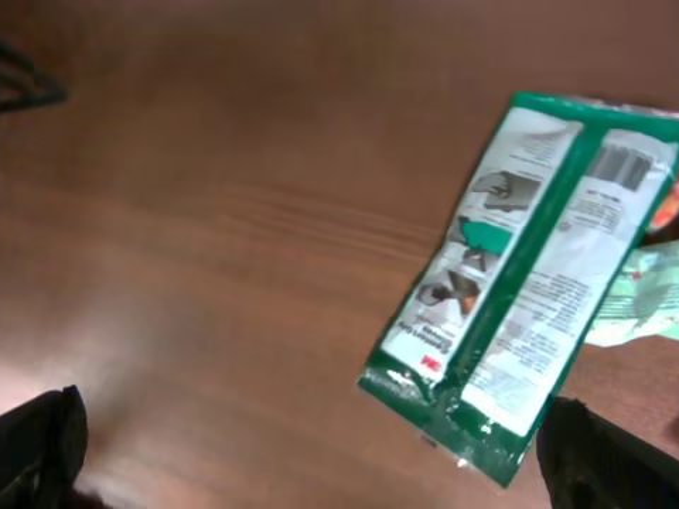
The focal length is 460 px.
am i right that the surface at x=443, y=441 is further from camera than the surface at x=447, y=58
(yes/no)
No
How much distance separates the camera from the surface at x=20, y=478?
About 7.4 centimetres
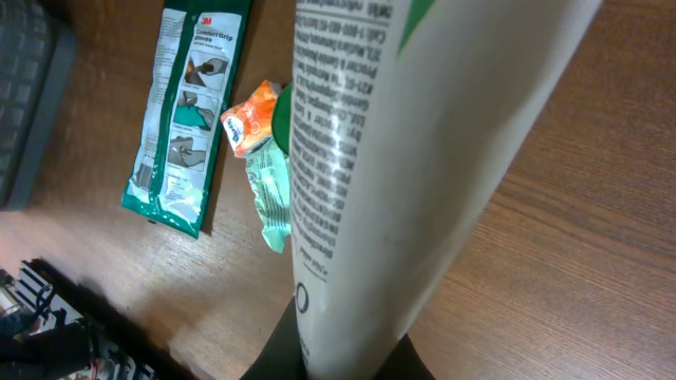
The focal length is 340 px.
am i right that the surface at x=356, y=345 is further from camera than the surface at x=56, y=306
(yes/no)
No
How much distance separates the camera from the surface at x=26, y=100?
About 49.7 centimetres
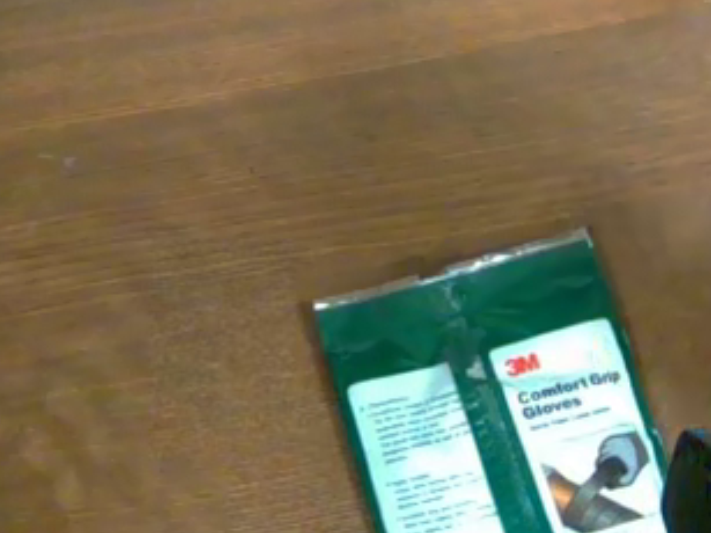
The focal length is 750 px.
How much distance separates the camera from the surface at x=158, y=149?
About 41.4 centimetres
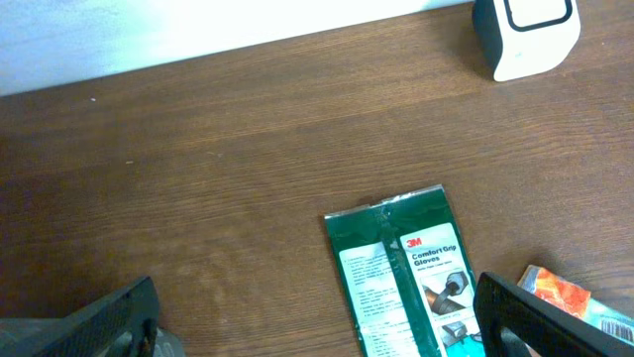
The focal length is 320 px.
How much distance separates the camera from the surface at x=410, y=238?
About 35.5 centimetres
